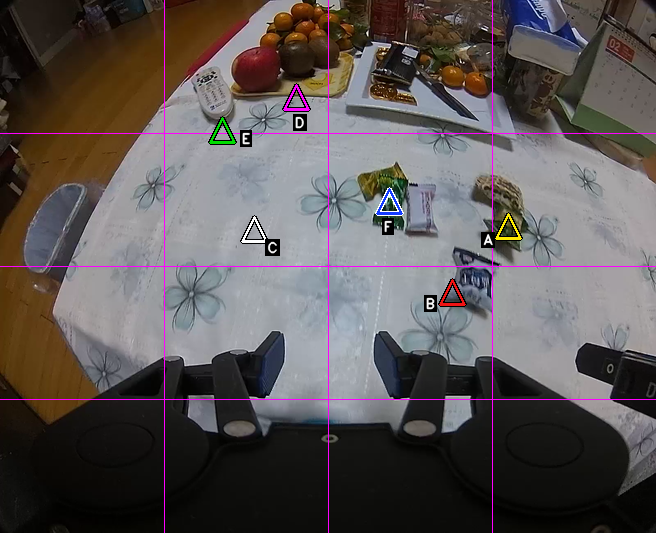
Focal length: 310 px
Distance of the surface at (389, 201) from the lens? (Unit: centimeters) It's 31 cm away.
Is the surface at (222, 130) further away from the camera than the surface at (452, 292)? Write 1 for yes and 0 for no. 1
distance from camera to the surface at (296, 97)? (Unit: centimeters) Its depth is about 41 cm.
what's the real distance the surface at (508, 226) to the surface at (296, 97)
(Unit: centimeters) It's about 35 cm.
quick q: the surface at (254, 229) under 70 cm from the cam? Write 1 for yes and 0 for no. 1
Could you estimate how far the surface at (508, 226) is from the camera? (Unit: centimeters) Maybe 28 cm.
